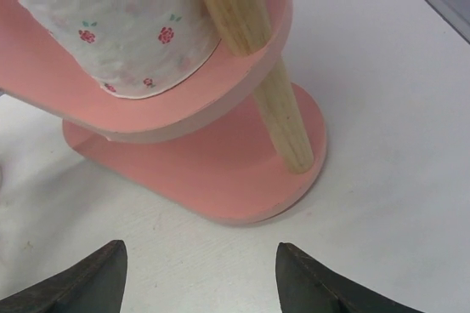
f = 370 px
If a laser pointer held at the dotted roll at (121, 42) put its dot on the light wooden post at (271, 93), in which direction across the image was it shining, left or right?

right

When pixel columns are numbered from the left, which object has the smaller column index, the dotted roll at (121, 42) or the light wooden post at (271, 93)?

the dotted roll

